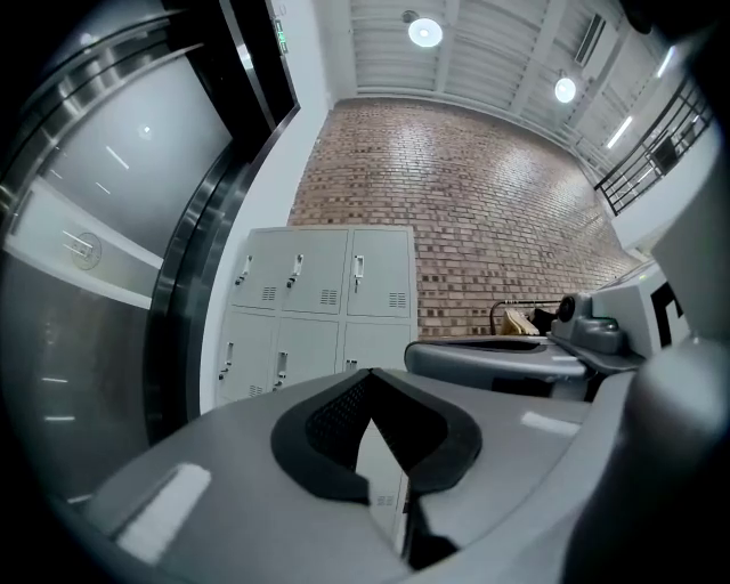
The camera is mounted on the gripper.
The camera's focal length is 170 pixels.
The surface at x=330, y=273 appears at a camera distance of 74.5 cm.
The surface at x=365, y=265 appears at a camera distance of 75.3 cm.
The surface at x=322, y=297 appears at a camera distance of 71.3 cm.
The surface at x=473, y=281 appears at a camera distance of 116.5 cm.
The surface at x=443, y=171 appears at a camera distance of 153.2 cm.
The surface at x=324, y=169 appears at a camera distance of 155.8 cm.
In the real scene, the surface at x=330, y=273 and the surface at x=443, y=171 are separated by 173.1 cm, point to point.
